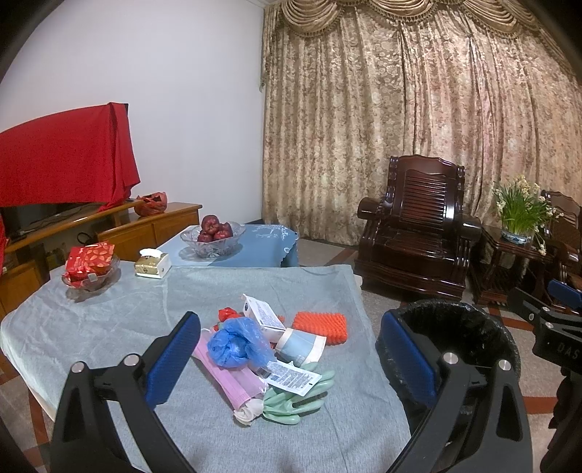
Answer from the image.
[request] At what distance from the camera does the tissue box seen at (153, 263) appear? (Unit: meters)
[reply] Looks like 0.633 meters.
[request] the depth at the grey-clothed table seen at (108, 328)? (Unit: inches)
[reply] About 15.2 inches.
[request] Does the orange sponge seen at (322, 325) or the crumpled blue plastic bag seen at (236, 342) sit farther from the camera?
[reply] The orange sponge is further.
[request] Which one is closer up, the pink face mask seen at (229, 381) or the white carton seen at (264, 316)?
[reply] The nearer one is the pink face mask.
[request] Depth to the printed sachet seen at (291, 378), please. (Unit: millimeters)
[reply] 287 millimeters or so.
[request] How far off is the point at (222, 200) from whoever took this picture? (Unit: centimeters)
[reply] It's about 225.4 centimeters away.
